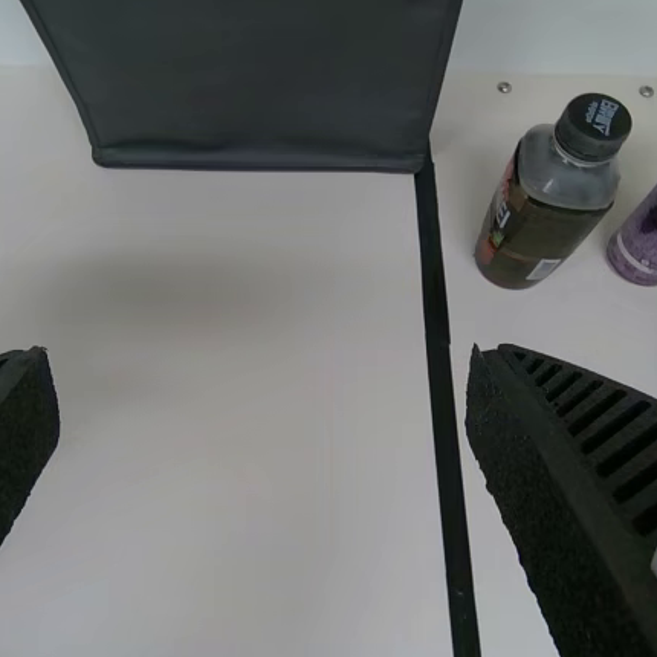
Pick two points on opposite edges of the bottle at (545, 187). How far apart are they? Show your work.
True size ≈ 7.0 cm
Edges: (506, 170), (606, 213)
Apparent size = sqrt((606 - 506)^2 + (213 - 170)^2) = 109 px
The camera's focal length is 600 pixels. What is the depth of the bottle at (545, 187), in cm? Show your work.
Distance from the camera = focal length * true size / apparent size = 600 * 7.0 / 109 = 38.5 cm
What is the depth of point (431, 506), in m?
0.421
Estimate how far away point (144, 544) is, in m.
0.408
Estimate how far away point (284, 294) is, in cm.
48.8
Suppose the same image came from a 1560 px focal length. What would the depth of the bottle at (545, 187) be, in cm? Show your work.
Distance from the camera = focal length * true size / apparent size = 1560 * 7.0 / 109 = 100.2 cm
